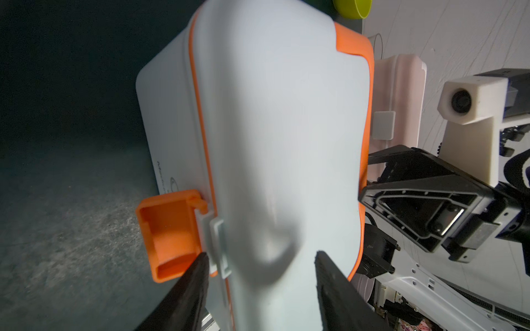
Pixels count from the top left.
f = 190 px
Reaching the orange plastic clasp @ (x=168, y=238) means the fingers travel 5.4 cm to the left, 0.3 cm up and 1.4 cm forward.
